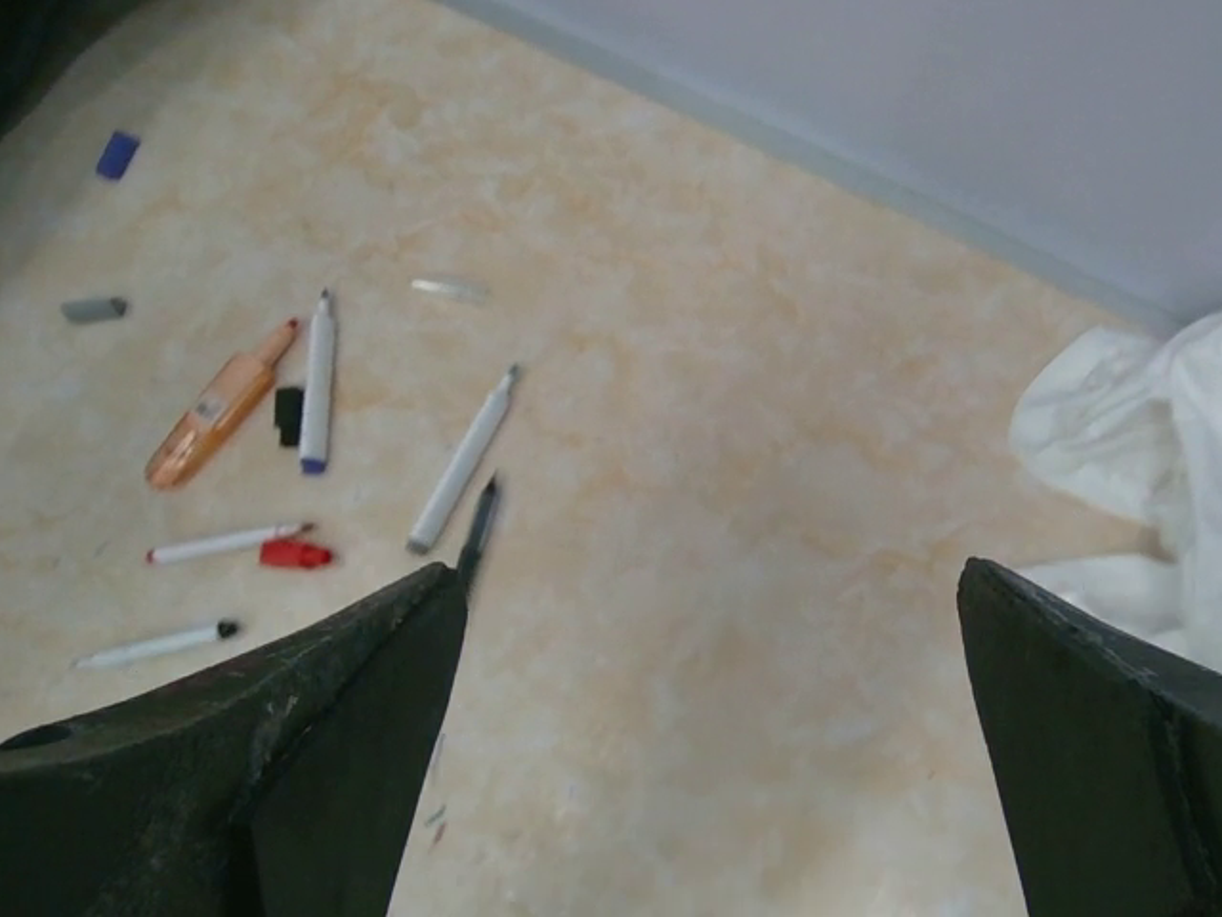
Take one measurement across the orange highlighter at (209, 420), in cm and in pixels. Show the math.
Actual size ≈ 11.6 cm
Opposite edges: (154, 486), (295, 320)
Size in the image = sqrt((295 - 154)^2 + (486 - 320)^2) = 218 px
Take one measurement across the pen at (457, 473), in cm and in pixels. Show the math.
Actual size ≈ 11.0 cm
Opposite edges: (415, 551), (516, 367)
Size in the image = sqrt((516 - 415)^2 + (551 - 367)^2) = 210 px
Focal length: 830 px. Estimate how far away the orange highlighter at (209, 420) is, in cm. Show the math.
Depth = focal length * actual size / size in the image = 830 * 11.6 / 218 = 44.2 cm
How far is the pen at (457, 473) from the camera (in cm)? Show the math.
Depth = focal length * actual size / size in the image = 830 * 11.0 / 210 = 43.5 cm
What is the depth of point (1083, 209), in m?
0.42
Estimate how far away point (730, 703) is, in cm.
38.6
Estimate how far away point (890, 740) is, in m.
0.37
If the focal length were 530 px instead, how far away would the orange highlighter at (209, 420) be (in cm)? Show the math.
Depth = focal length * actual size / size in the image = 530 * 11.6 / 218 = 28.2 cm
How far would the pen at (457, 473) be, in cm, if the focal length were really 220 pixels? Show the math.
Depth = focal length * actual size / size in the image = 220 * 11.0 / 210 = 11.5 cm
